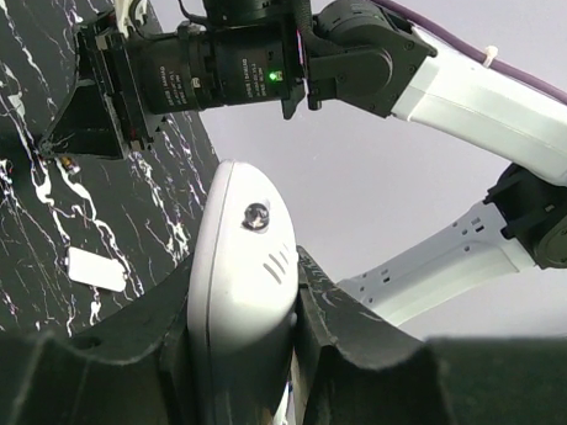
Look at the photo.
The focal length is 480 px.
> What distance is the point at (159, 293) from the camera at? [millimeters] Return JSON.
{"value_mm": 99}
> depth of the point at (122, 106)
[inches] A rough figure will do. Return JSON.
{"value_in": 13}
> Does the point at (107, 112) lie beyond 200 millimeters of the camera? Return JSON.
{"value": true}
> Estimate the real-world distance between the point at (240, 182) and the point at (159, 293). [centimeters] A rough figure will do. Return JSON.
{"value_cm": 3}
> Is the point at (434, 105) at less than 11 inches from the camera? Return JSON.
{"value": false}
